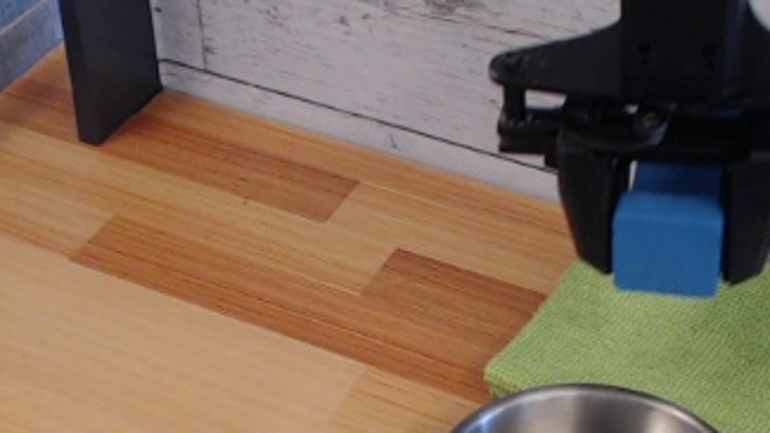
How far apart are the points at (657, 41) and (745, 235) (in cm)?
6.7
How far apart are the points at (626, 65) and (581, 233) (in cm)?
6.0
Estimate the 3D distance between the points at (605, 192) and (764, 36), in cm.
5.9
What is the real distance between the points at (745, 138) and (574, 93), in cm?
4.8
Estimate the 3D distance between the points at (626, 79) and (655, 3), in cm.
2.5
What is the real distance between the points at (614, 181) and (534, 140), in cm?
2.8
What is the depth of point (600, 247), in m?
0.420
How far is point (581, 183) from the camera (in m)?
0.401
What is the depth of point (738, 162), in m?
0.387
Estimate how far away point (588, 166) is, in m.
0.395
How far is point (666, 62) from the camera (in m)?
0.366
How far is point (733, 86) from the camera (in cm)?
37.3
